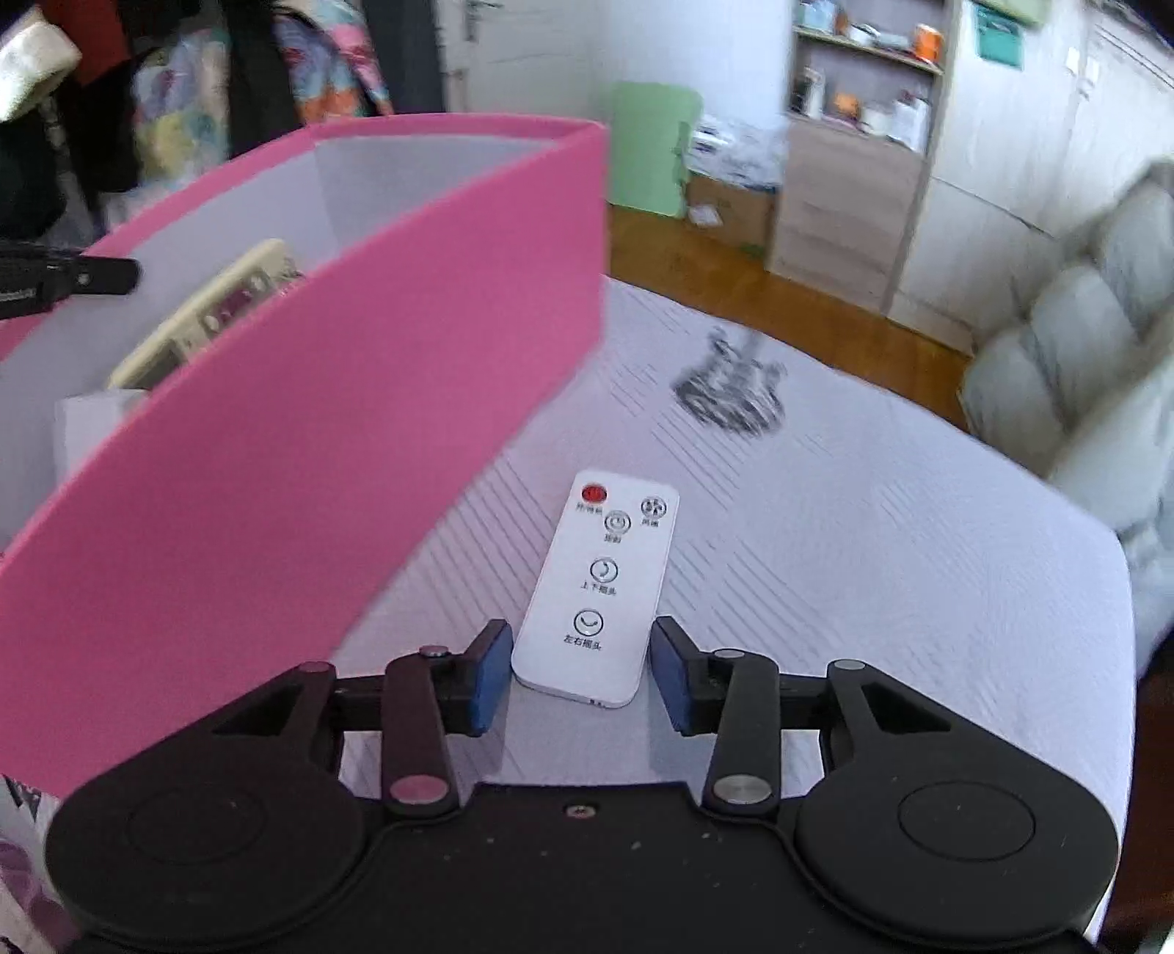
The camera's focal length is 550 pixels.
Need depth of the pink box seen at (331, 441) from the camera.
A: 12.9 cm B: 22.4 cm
A

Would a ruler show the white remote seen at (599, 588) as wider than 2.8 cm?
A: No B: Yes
B

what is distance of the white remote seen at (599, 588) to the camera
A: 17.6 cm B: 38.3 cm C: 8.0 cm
A

